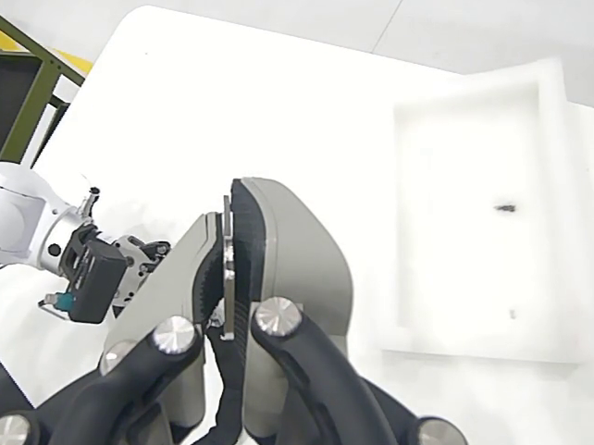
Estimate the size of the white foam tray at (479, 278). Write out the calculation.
Actual size ≈ 25.2 cm
Opposite edges: (489, 357), (506, 69)
Apparent size = sqrt((506 - 489)^2 + (357 - 69)^2) = 289 px
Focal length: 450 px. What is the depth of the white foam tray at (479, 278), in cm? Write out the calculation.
Distance = focal length * actual size / apparent size = 450 * 25.2 / 289 = 39.2 cm
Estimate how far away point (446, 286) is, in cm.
39.2
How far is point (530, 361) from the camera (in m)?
0.353
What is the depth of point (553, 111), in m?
0.359
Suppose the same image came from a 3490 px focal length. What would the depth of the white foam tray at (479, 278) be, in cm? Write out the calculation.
Distance = focal length * actual size / apparent size = 3490 * 25.2 / 289 = 304.3 cm
